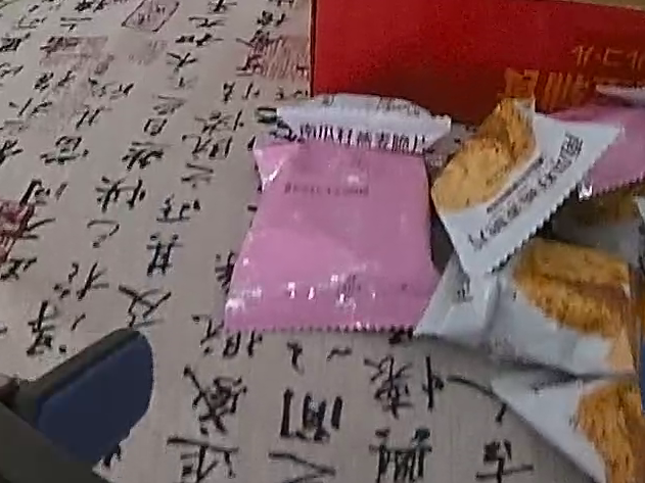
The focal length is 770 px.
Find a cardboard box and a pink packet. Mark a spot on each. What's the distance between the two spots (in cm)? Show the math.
Cardboard box: pixel (392, 34), depth: about 33.3 cm
Pink packet: pixel (335, 255), depth: about 25.0 cm
Difference across the image: about 8.7 cm
Depth difference = 33.3 - 25.0 = 8.3 cm
Straight-line distance = sqrt(difference across the image^2 + depth difference^2) = sqrt(8.7^2 + 8.3^2) = 12.0 cm
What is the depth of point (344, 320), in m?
0.243
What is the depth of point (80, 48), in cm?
39.4
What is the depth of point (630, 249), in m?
0.266
